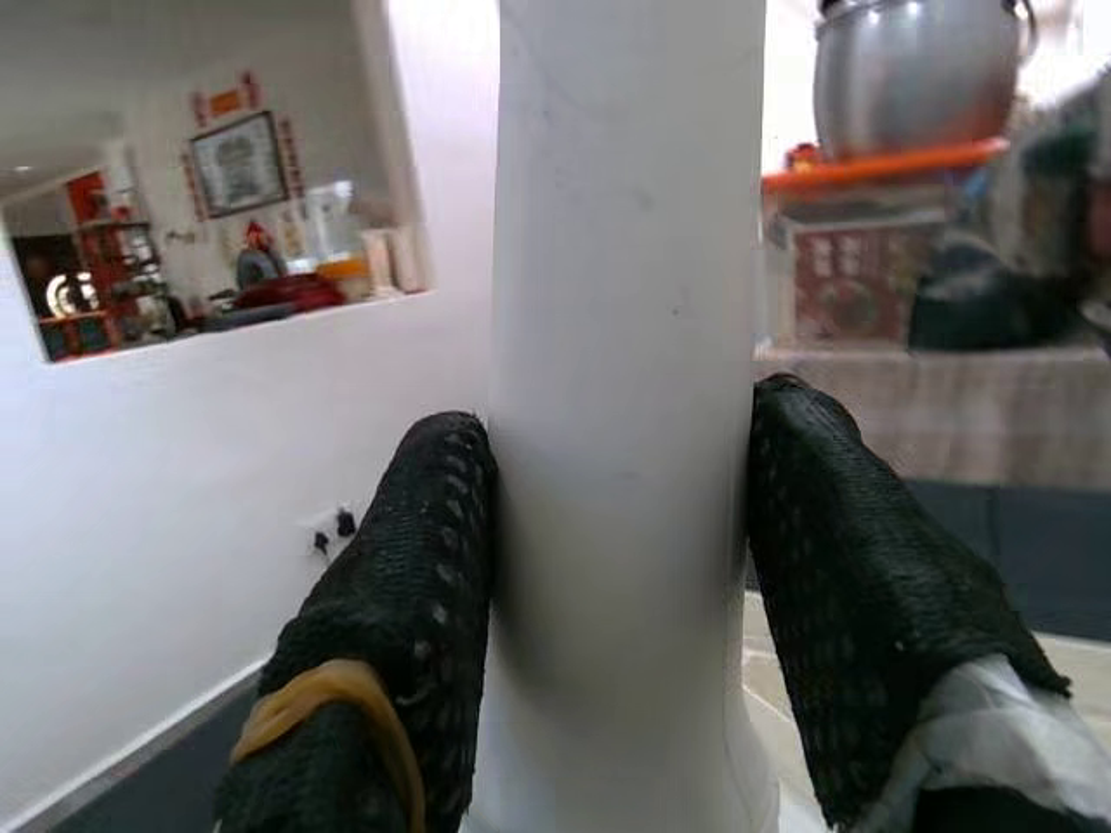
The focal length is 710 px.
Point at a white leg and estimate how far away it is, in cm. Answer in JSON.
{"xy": [625, 346], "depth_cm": 7.7}
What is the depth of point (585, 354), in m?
0.08
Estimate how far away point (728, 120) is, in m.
0.07
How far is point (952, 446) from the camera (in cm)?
90.9
